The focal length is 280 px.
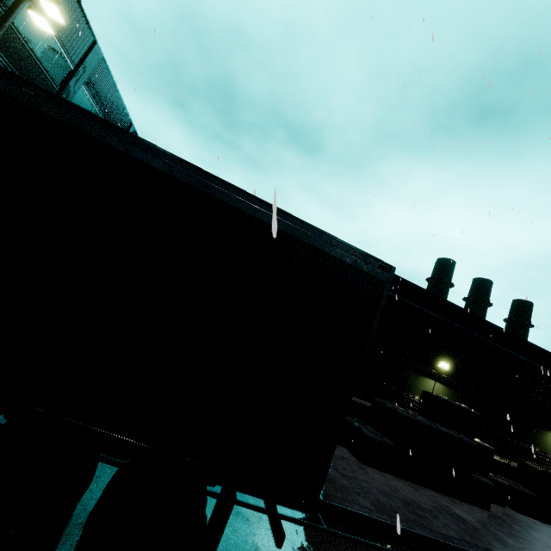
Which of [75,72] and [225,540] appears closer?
[225,540]

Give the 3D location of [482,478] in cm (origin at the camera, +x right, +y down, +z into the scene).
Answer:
(705, 690, 938)

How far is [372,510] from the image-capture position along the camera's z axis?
5590 millimetres

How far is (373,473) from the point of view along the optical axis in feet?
25.8

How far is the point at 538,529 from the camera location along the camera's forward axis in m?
9.34

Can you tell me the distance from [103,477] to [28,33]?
2047 cm

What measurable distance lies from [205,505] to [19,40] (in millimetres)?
20939

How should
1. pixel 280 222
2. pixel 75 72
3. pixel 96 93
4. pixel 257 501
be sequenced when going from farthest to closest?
pixel 96 93 > pixel 75 72 > pixel 257 501 > pixel 280 222

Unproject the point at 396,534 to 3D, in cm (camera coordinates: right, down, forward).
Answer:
(237, 508, 541)

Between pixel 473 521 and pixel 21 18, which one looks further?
pixel 21 18

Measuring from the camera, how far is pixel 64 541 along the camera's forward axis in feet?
9.23

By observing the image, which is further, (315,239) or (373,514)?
(373,514)

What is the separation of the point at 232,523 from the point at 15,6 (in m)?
16.0

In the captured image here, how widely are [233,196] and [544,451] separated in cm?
2105

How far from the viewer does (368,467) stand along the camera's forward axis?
8.27 m

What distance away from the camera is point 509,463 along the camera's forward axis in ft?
39.5

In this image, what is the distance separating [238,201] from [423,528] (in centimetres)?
757

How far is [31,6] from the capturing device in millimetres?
9867

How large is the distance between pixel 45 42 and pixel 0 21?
759 cm

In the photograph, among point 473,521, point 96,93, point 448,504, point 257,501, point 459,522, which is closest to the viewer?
point 257,501

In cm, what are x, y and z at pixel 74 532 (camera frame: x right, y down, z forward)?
(-215, 275, 295)

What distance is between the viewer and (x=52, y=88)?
16.2 meters

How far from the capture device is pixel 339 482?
249 inches
